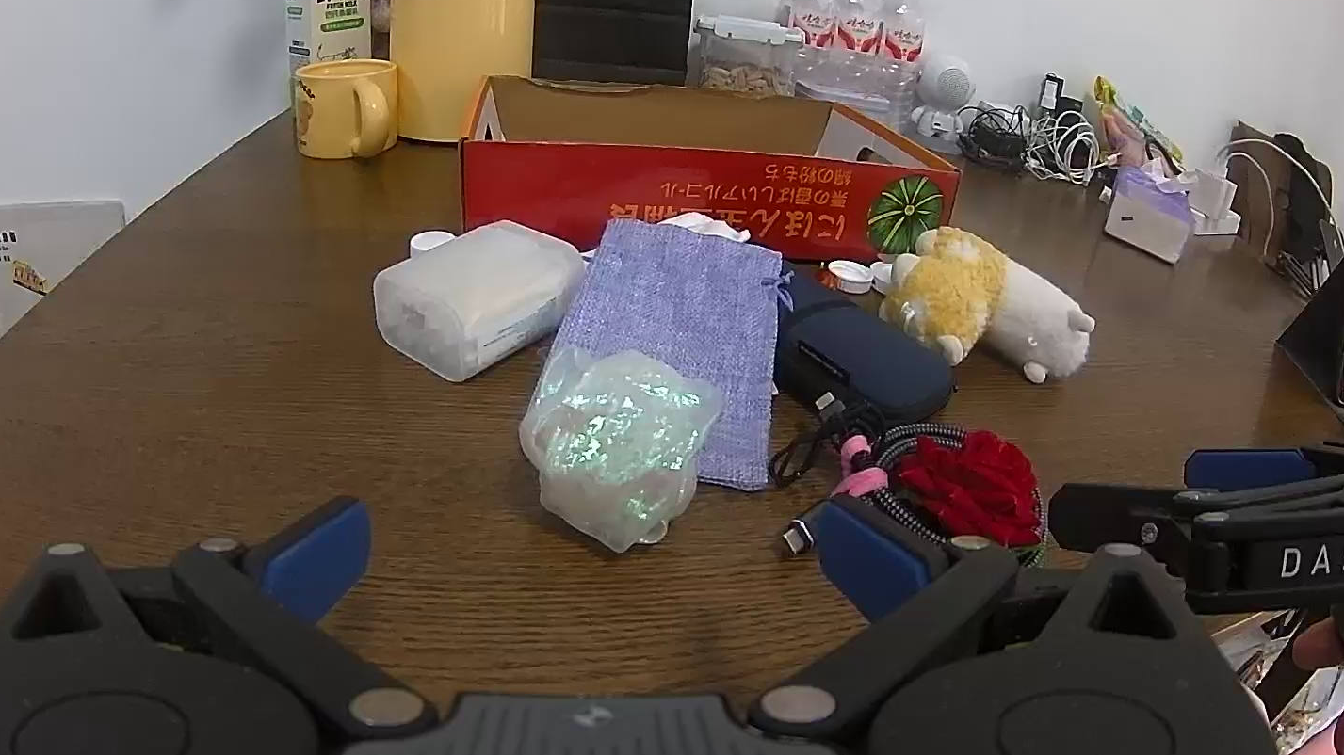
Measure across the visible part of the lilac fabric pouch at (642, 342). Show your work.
Physical size: about 9.6 cm
Edge pixels: (562, 324), (772, 372)
Apparent size = sqrt((772 - 562)^2 + (372 - 324)^2) = 215 px
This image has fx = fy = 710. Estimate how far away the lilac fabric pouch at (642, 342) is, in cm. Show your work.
Distance from the camera = focal length * physical size / apparent size = 710 * 9.6 / 215 = 31.7 cm
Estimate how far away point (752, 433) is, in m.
0.282
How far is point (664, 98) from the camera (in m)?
0.605
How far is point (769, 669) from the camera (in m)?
0.193
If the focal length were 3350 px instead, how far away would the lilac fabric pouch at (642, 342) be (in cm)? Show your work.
Distance from the camera = focal length * physical size / apparent size = 3350 * 9.6 / 215 = 149.6 cm
